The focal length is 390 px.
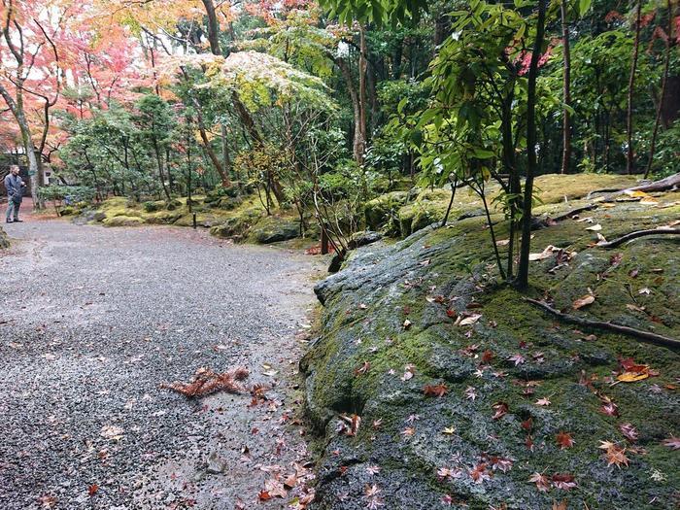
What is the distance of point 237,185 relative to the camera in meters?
15.7

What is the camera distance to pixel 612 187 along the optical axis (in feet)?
15.9

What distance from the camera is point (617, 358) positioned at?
2121 mm

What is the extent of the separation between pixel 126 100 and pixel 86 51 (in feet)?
7.70

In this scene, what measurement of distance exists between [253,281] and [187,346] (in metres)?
2.79

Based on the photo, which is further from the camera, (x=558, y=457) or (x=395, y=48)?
(x=395, y=48)

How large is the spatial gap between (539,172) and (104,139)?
615 inches

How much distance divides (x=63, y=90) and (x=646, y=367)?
22092 mm

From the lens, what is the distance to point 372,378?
266cm

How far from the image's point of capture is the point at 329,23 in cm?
1495

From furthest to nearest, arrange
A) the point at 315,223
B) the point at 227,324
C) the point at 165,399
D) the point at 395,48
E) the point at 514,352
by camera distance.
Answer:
1. the point at 395,48
2. the point at 315,223
3. the point at 227,324
4. the point at 165,399
5. the point at 514,352

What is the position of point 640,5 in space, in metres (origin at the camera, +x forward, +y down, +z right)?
(5.34, -3.39, 4.08)

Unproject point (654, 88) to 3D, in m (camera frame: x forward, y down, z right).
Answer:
(7.27, -3.07, 5.81)

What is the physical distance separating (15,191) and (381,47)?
13223 millimetres

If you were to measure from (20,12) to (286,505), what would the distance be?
1964cm

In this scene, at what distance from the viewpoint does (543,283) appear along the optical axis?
2.85 metres

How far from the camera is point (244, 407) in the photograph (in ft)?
11.0

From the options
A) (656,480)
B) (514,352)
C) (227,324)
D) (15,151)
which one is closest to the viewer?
(656,480)

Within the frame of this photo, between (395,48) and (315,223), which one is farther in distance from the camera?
(395,48)

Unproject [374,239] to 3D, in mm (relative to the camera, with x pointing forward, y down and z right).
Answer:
(7289, -288, 639)

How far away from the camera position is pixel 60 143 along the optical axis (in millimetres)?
19234

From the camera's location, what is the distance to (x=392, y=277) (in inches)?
154

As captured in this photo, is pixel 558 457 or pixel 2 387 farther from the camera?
pixel 2 387
